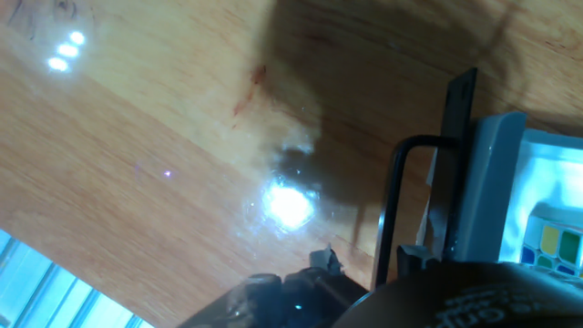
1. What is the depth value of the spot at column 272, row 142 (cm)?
36.9 cm
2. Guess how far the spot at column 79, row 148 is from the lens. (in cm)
37.5 cm
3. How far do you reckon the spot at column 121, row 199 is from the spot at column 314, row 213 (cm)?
17.6 cm
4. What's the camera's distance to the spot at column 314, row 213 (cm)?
37.2 cm
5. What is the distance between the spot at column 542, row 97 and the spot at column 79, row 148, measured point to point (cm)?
41.1 cm
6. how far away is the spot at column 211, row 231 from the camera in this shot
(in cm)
37.6 cm
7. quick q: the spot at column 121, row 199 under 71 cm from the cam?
yes
